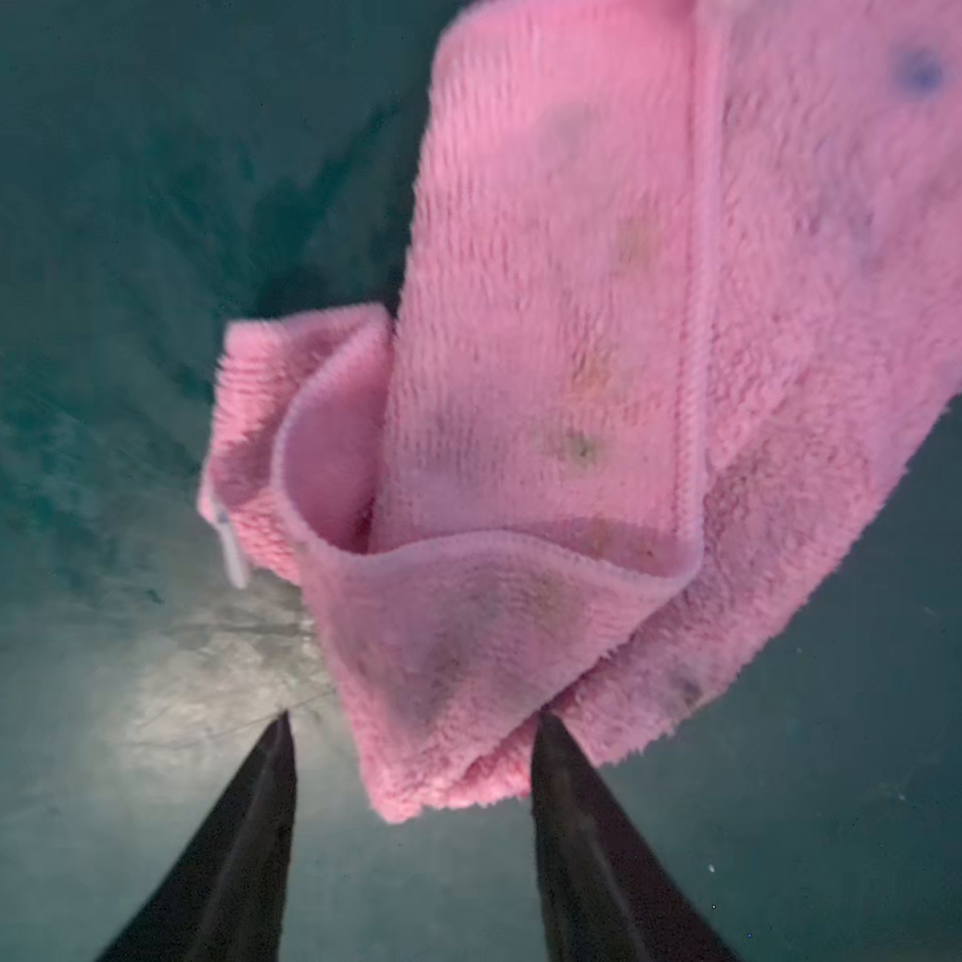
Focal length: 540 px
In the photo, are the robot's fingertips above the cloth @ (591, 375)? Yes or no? No.
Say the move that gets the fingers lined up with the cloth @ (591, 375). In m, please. 0.035 m to the right; 0.054 m up.
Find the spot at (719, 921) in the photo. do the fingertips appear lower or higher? Higher.
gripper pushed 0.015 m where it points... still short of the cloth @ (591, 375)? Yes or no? Yes.
